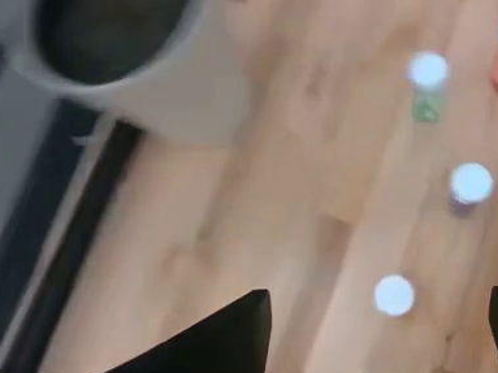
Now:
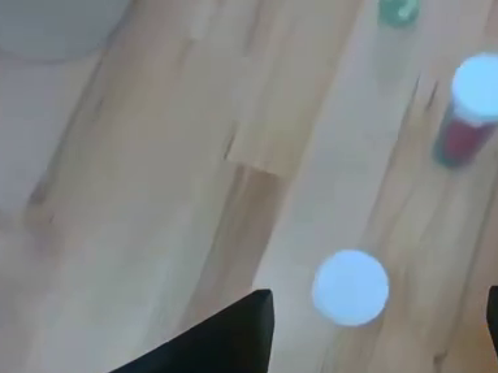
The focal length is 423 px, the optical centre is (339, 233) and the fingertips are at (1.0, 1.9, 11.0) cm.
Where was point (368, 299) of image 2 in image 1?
[403, 299]
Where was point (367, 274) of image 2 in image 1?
[404, 285]
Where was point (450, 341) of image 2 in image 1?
[456, 325]
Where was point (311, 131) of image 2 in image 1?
[369, 194]
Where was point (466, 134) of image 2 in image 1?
[462, 205]
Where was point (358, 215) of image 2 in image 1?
[399, 246]
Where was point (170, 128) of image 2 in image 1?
[279, 193]
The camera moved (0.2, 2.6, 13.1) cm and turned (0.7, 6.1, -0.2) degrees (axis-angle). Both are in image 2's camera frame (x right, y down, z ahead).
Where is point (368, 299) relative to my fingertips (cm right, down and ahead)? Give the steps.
Match in image 1: (403, 299)
Lens distortion: small
Without the rotation = (403, 299) rotated by (-0.7, -6.1, 0.2) degrees = (357, 304)
Parallax in x = 357 - 368 = -11 px
Pixels from centre = 357 - 339 = 18 px
Depth = (focal length * move right - pixels from centre * move ahead) / parallax = (423 * 0.2 - 18 * 13.1) / (-11) = (84.6 - 235.8) / (-11) = -151.2 / (-11) = 13.7 cm
Right of the camera = (x - centre x) * depth / focal length = (368 - 339) * 13.7 / 423 = 0.9 cm
Down from the camera = (y - centre y) * depth / focal length = (299 - 233) * 13.7 / 423 = 2.1 cm
Offset = (right, down, depth) - fingertips = (0.9, 2.1, 13.7) - (1.0, 1.9, 11.0) = (-0.1, 0.2, 2.7) cm
Would the fingertips close on that exact spot? no
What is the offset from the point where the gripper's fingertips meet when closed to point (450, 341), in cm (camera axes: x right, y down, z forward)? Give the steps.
Match in image 1: (456, 325)
Lens distortion: small
Without the rotation = (456, 325) rotated by (-0.7, -6.1, 0.2) degrees = (409, 329)
Parallax in x = 409 - 450 = -41 px
Pixels from centre = 409 - 339 = 70 px
Depth = (focal length * move right - pixels from centre * move ahead) / parallax = (423 * 0.2 - 70 * 13.1) / (-41) = (84.6 - 917) / (-41) = -832.4 / (-41) = 20.3 cm
Right of the camera = (x - centre x) * depth / focal length = (450 - 339) * 20.3 / 423 = 5.3 cm
Down from the camera = (y - centre y) * depth / focal length = (341 - 233) * 20.3 / 423 = 5.2 cm
Offset = (right, down, depth) - fingertips = (5.3, 5.2, 20.3) - (1.0, 1.9, 11.0) = (4.3, 3.3, 9.3) cm
Would the fingertips close on that exact spot? no
